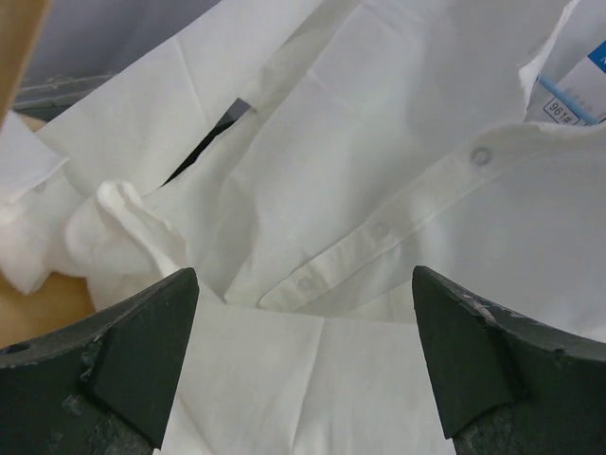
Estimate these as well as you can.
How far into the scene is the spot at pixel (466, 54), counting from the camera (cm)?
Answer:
24.4
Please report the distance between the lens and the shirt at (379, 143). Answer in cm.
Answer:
26.4
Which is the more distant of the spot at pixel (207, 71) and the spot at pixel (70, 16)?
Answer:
spot at pixel (70, 16)
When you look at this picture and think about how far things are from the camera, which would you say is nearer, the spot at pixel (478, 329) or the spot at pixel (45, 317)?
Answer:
spot at pixel (478, 329)
